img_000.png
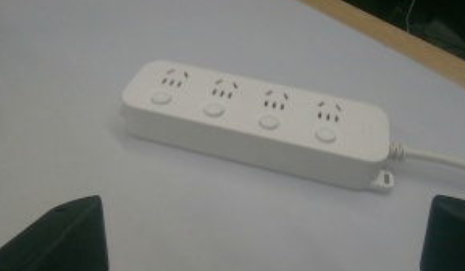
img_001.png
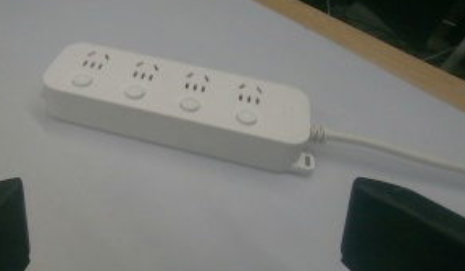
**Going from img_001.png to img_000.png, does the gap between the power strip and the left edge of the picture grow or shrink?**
grow

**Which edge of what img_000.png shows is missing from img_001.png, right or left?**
left

